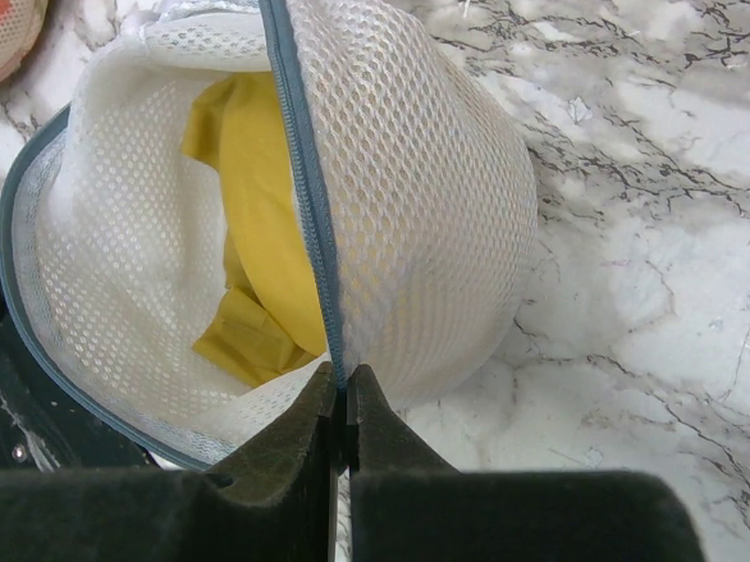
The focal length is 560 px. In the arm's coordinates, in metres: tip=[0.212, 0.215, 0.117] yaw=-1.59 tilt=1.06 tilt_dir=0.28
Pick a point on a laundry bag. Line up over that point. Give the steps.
Laundry bag: pixel (408, 154)
Going straight down, the gripper lands at: (463, 369)
Error right in the picture ~ 0.025 m (measured parallel to the ground, though from here the point appears left of the landing spot)
Error up in the picture ~ 0.050 m
Picture right, in the arm's axes = (cos(yaw), sin(yaw)) = (cos(-1.59), sin(-1.59)) = (-0.019, -1.000)
Picture up, in the arm's axes = (-sin(yaw), cos(yaw)) = (1.000, -0.019)
Move = error right * picture right + error up * picture up = 0.025 * (-0.019, -1.000) + 0.050 * (1.000, -0.019) = (0.050, -0.026) m
Goal = tip + move = (0.212, 0.215) + (0.050, -0.026) = (0.262, 0.189) m
Length of the move = sqrt(0.050**2 + (-0.026)**2) = 0.056 m
Lined up before the move (within 0.02 m)? 0.056 >= 0.02, so no
